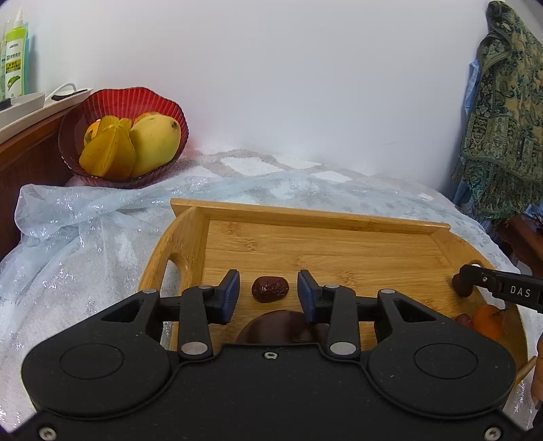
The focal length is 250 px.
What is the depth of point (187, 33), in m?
0.385
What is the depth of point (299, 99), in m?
0.495
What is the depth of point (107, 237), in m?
0.219
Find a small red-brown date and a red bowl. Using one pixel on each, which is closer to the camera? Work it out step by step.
Small red-brown date: at (268, 288), depth: about 18.6 cm
Red bowl: at (123, 103), depth: about 37.7 cm
Depths: 18.6 < 37.7
Closer: small red-brown date
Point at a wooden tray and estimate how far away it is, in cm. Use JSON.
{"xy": [366, 254], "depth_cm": 26.1}
